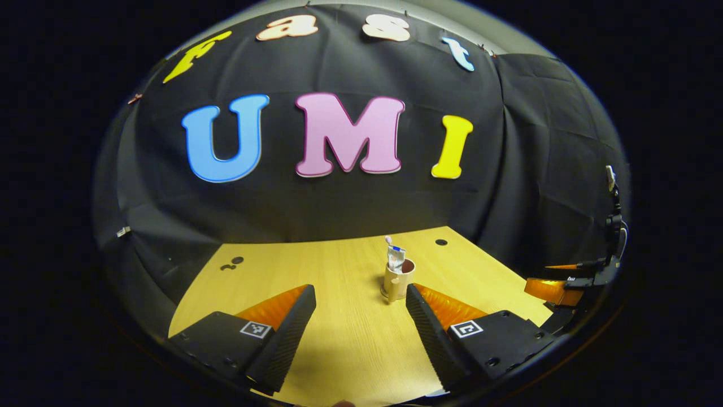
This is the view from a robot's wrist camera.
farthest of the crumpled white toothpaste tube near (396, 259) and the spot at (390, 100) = spot at (390, 100)
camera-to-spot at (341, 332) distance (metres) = 0.310
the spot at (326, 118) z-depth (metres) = 0.467
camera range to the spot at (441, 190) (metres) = 0.663
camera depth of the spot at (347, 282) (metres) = 0.481
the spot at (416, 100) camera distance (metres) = 0.483
